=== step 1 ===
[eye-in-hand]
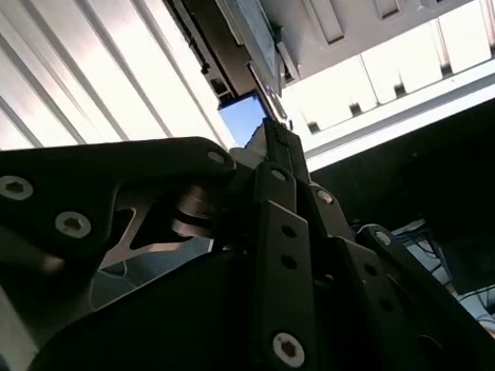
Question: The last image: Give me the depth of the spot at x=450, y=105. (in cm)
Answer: About 35.4 cm.

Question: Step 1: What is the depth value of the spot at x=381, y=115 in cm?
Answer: About 36.4 cm.

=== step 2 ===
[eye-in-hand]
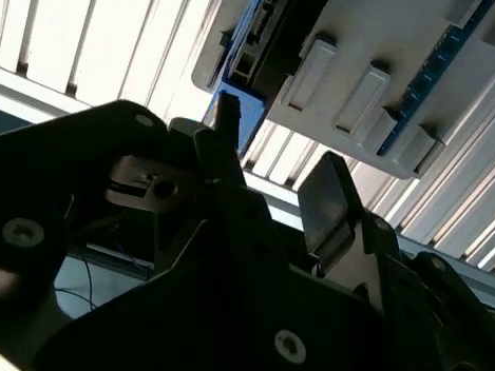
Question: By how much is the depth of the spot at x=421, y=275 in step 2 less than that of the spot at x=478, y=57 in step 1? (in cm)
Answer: 21.8 cm.

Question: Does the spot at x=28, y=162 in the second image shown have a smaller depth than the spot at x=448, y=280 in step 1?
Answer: Yes.

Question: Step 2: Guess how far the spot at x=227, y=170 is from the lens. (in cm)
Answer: About 10.6 cm.

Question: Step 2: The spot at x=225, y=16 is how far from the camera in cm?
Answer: About 29.4 cm.

